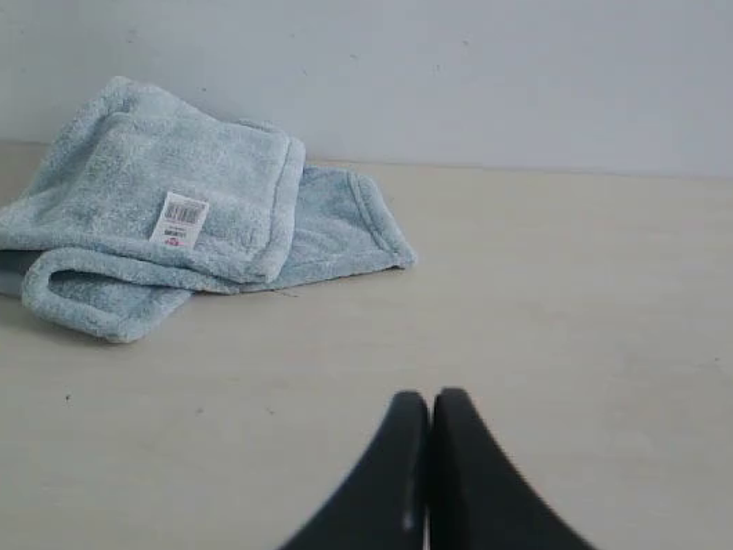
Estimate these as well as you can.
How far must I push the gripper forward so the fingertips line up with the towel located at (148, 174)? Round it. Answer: Roughly 38cm.
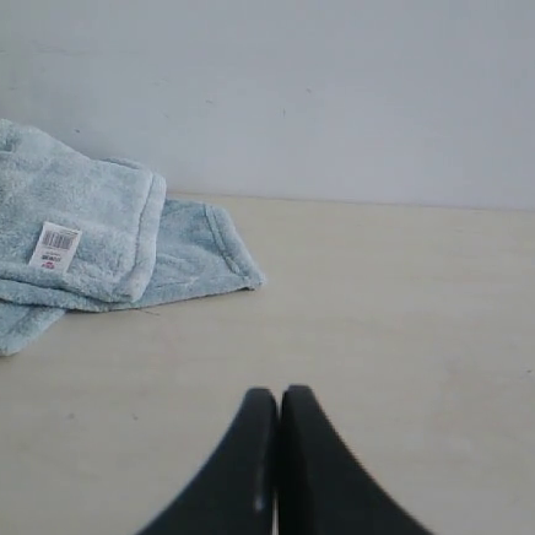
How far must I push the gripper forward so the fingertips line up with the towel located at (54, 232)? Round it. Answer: Roughly 37cm.
